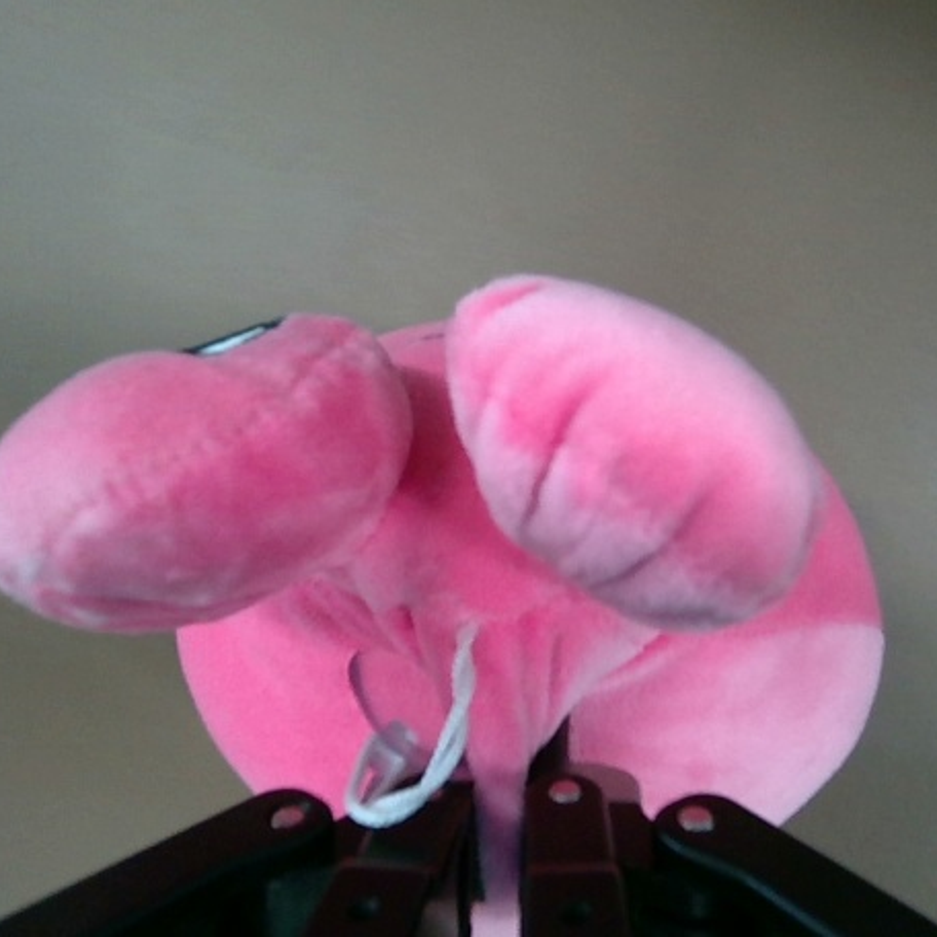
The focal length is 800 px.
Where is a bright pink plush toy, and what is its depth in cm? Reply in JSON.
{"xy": [434, 541], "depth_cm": 13.2}
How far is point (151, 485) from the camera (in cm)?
11.1
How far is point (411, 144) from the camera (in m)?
0.296
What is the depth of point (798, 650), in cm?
15.7
